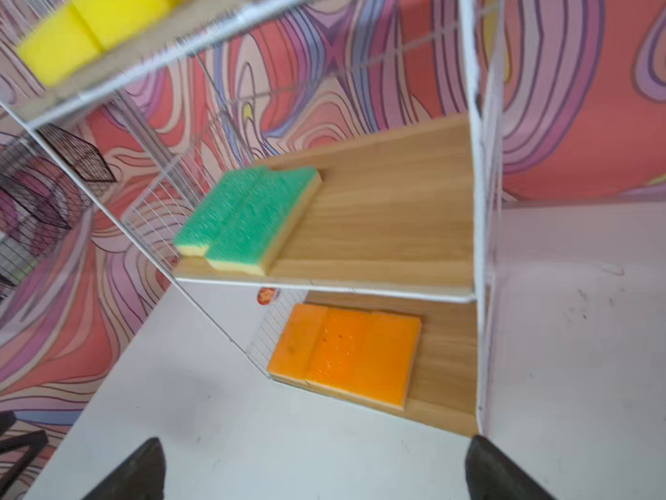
[request] Measure how far the yellow sponge located at (61, 46) sits above or below the gripper's centerline in the wrist view. In inches, please. Reply in plain English.
[reply] Offset is 4.6 in up.
[request] Give the lateral move that would center the gripper on the yellow sponge located at (61, 46). In inches, please. Reply in plain English.
[reply] That's 6.1 in to the left.
[request] What is the depth gap between the gripper fingertips and the yellow sponge located at (61, 46), along the approach direction only (inches)? Reply in plain English.
[reply] Roughly 7.2 in.
